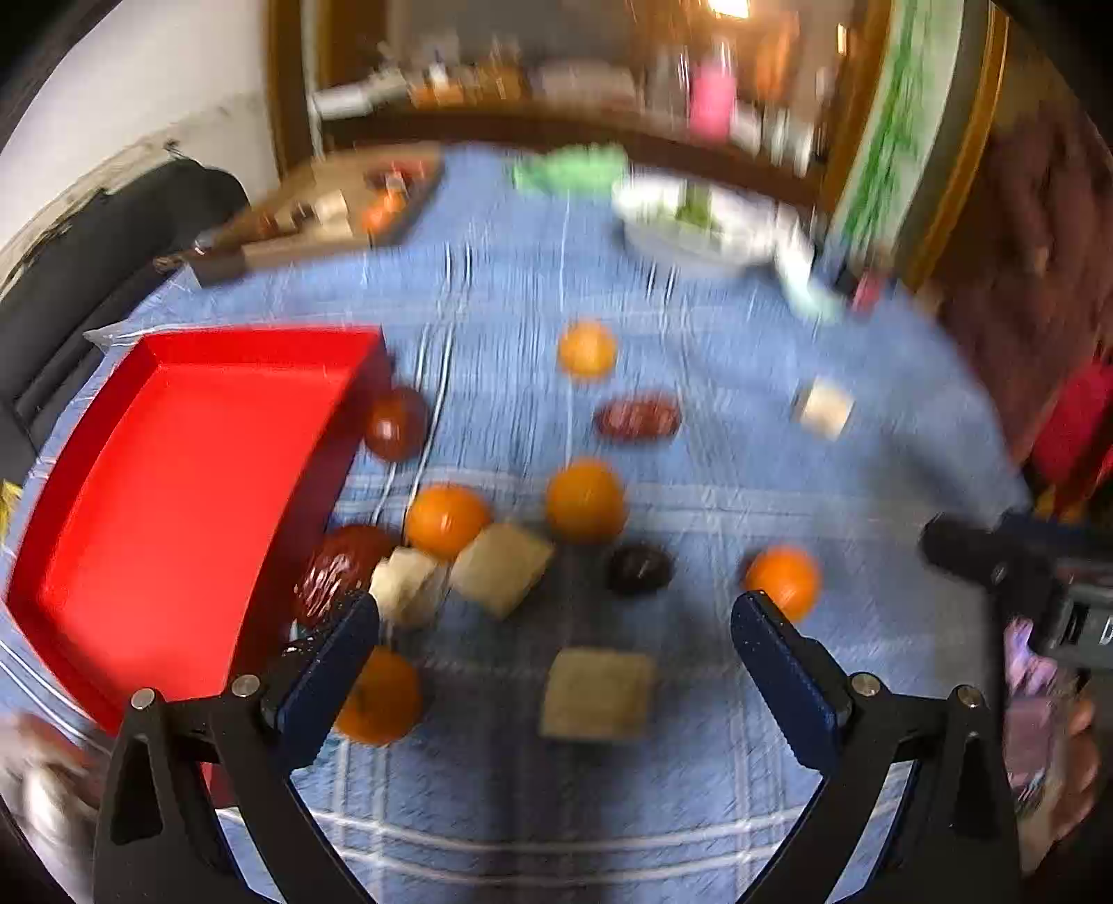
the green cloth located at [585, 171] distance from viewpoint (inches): 18
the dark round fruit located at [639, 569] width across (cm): 3
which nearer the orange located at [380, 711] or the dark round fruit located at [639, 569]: orange
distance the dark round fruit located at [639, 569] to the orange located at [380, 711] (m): 0.11
